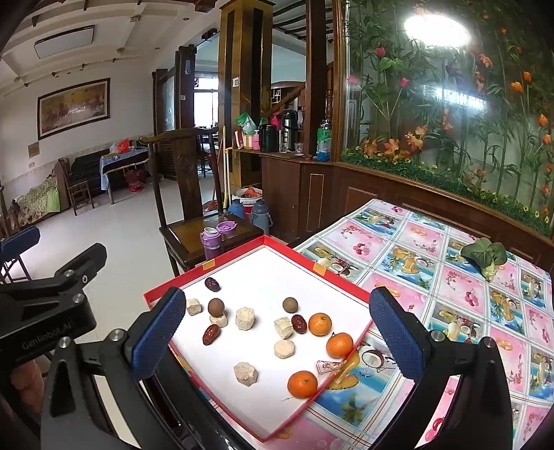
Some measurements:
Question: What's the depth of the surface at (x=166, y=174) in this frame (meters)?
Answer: about 3.851 m

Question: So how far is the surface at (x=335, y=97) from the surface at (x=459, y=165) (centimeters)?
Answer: about 95.3 cm

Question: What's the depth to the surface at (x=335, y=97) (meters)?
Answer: about 1.313 m

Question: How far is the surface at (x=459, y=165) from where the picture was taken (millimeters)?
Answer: about 958 mm

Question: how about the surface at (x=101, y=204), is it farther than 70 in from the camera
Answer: yes

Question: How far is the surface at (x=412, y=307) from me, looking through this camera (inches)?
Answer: about 12.0 in

